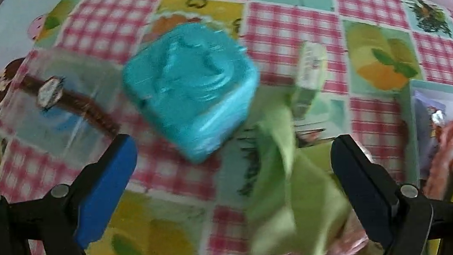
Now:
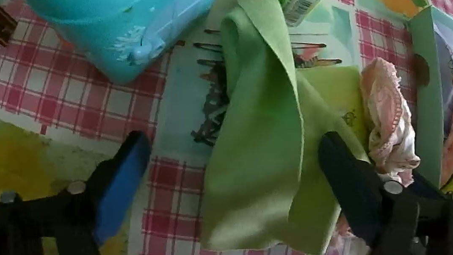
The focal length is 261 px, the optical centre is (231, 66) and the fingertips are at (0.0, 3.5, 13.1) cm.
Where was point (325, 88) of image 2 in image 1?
[315, 159]
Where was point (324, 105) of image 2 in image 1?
[312, 169]
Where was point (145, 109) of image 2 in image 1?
[210, 178]
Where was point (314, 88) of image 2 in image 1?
[307, 160]
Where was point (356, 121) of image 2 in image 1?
[335, 177]
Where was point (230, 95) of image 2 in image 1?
[260, 167]
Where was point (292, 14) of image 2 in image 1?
[298, 113]
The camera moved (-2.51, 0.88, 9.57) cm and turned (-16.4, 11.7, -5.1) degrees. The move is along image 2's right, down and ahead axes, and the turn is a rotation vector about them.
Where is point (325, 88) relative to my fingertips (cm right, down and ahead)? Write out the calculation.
Match in image 1: (315, 159)
Lens distortion: large, but it mostly cancels out here
Corrected for the turn = (315, 159) rotated by (16.4, -11.7, 5.1) degrees = (251, 83)
Disparity in x = 251 - 325 = -74 px
Pixels from centre = 251 - 231 = 20 px
Depth = (focal length · move right - pixels from centre · move ahead) / disparity = (261 · (-2.51) - 20 · 9.57) / (-74) = (-655.11 - 191.4) / (-74) = -846.51 / (-74) = 11.4 cm
Right of the camera ≈ 4.3 cm
Down from the camera ≈ 1.0 cm
Offset = (right, down, depth) - fingertips = (4.3, 1.0, 11.4) - (0.0, 3.5, 13.1) = (4.3, -2.5, -1.7) cm
Between the fingers? no
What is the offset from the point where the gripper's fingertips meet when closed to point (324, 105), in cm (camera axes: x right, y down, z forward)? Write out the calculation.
Match in image 1: (312, 169)
Lens distortion: large, but it mostly cancels out here
Corrected for the turn = (312, 169) rotated by (16.4, -11.7, 5.1) degrees = (247, 91)
Disparity in x = 247 - 324 = -77 px
Pixels from centre = 247 - 231 = 16 px
Depth = (focal length · move right - pixels from centre · move ahead) / disparity = (261 · (-2.51) - 16 · 9.57) / (-77) = (-655.11 - 153.12) / (-77) = -808.23 / (-77) = 10.5 cm
Right of the camera ≈ 3.9 cm
Down from the camera ≈ 1.6 cm
Offset = (right, down, depth) - fingertips = (3.9, 1.6, 10.5) - (0.0, 3.5, 13.1) = (3.9, -1.9, -2.6) cm
Between the fingers? no
